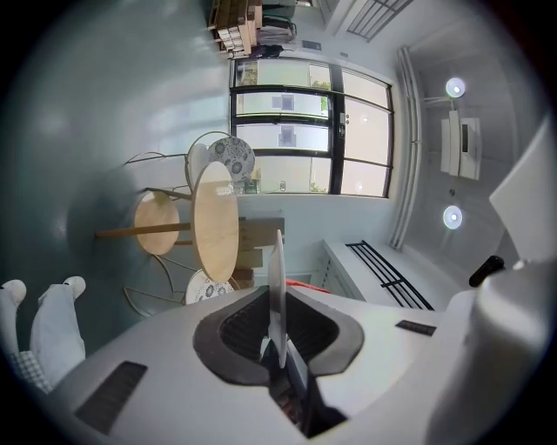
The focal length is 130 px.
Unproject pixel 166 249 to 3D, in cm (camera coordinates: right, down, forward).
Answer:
(-66.4, 16.8, 65.6)

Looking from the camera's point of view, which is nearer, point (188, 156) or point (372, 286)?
point (188, 156)

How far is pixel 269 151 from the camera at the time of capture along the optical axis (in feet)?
8.89

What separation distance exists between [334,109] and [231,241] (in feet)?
11.69

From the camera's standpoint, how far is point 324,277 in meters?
3.60

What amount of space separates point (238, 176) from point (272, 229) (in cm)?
187.4

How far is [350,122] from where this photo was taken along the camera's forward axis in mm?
2481

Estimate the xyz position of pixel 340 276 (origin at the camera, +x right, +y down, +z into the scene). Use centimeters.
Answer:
(150.6, 127.1, 275.3)

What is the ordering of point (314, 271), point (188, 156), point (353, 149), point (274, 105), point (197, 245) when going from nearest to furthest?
point (197, 245), point (188, 156), point (274, 105), point (353, 149), point (314, 271)

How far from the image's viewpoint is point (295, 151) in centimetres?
273.3

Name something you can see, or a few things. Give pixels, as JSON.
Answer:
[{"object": "plate", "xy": [276, 287]}]

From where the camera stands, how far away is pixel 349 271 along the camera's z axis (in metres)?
2.17

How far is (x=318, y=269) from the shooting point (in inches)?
138.14

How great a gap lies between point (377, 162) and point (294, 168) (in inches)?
90.67

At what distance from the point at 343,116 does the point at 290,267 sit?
4022 mm

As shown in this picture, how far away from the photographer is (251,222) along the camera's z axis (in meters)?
2.71

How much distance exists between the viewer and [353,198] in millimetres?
2852

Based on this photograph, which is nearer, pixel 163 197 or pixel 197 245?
pixel 197 245
